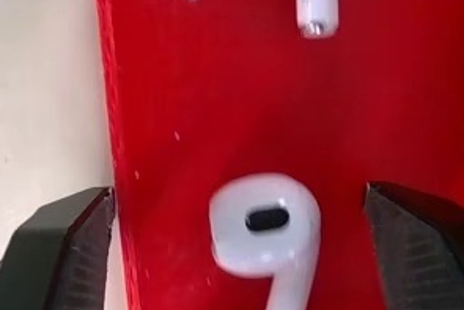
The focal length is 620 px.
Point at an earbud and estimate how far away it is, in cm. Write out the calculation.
Pixel: (266, 241)
Endpoints: (217, 265), (316, 265)
Size in the image = 316 - 217 = 99 px
True size ≈ 1.8 cm
Distance = focal length × true size / size in the image = 620 × 1.8 / 99 = 11.3 cm
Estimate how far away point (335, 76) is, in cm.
11.2
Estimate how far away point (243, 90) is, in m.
0.11
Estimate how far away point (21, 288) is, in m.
0.07
